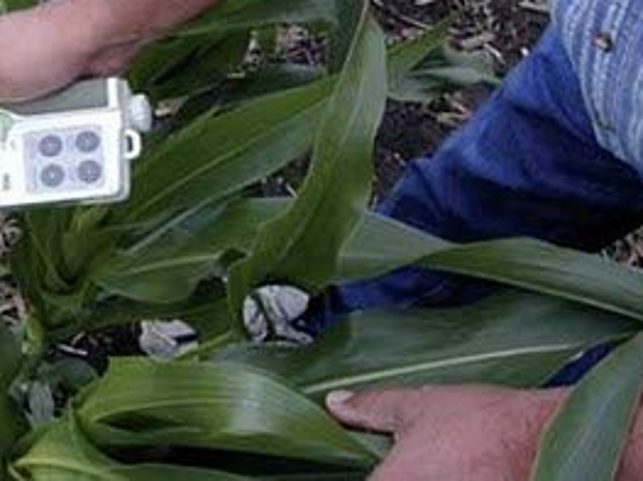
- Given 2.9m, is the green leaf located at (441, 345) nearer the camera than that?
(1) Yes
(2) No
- 1
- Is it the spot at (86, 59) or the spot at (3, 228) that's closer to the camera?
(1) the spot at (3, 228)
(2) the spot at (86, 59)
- 2
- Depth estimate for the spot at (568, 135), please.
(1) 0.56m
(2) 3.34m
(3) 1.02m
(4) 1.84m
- 4
